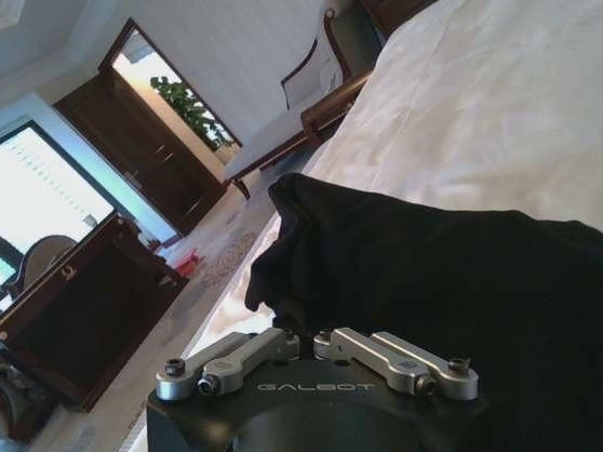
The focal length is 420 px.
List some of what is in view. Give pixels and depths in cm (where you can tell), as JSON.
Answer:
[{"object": "bed", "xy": [501, 93], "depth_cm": 55.3}, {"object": "black clothes", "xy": [447, 277]}]

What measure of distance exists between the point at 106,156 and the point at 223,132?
1.736 meters

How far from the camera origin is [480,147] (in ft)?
1.606

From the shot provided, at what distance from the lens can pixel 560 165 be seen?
15.00 inches

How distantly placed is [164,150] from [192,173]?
426 millimetres

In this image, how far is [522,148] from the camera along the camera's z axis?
43.6cm

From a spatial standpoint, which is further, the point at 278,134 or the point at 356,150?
the point at 278,134

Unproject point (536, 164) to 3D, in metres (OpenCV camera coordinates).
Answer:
(0.218, -0.057, 0.403)

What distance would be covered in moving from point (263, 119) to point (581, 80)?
4100mm

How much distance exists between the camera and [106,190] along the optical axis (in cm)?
478.6

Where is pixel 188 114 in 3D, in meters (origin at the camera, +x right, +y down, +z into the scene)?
(-1.530, -1.515, 5.647)

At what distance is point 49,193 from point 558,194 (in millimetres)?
4948

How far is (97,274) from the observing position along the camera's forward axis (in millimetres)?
2993

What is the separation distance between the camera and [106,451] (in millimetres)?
2040

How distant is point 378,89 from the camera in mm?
1053

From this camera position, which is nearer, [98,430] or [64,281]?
[98,430]

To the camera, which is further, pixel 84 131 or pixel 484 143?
pixel 84 131

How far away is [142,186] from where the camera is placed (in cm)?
470.6
